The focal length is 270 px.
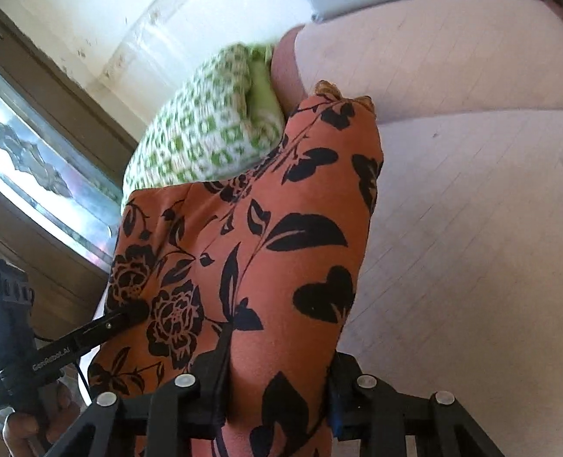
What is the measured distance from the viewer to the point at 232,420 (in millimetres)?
68

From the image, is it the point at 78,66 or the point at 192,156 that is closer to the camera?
the point at 192,156

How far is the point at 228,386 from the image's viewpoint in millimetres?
74

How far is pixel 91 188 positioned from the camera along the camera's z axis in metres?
0.979

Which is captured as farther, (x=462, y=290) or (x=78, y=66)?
(x=78, y=66)

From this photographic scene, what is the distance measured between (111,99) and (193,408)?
1446 mm

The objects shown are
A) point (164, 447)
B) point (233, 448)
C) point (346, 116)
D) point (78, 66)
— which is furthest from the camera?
point (78, 66)

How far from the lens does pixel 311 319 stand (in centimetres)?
8.1

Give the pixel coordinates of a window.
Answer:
[8,149]

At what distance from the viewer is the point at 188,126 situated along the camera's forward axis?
549 mm

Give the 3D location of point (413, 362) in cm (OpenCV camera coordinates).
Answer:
(9.6, 9.3, 15.7)

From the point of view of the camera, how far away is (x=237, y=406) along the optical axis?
0.229 feet

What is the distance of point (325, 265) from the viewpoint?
91 mm

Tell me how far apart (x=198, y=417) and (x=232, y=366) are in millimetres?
24

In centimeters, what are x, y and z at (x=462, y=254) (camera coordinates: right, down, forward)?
(15.5, 1.8, 19.1)

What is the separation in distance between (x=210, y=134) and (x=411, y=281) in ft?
1.577

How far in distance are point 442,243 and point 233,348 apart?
0.206 m

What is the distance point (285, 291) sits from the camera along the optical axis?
0.086m
